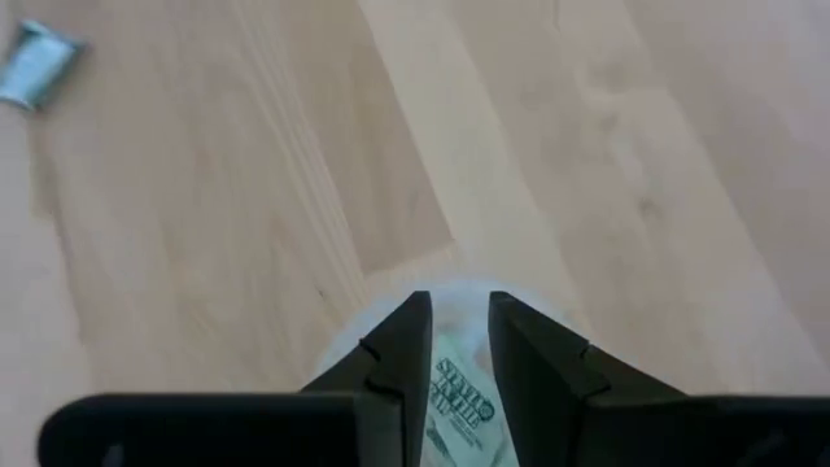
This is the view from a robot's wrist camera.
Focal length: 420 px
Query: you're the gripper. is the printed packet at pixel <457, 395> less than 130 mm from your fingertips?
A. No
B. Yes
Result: B.
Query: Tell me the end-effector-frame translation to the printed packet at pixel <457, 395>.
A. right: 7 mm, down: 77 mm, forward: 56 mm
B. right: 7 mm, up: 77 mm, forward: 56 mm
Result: A.
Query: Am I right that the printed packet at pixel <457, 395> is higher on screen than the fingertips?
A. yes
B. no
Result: B.
